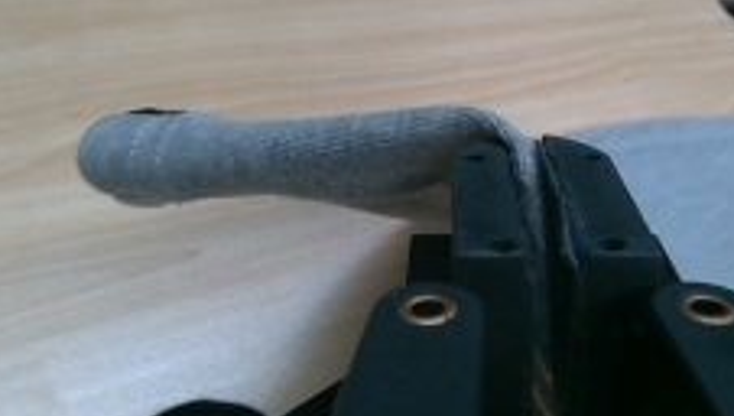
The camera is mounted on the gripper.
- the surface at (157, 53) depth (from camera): 34.4 centimetres
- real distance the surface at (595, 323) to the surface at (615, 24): 36.9 centimetres
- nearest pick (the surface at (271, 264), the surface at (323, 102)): the surface at (271, 264)
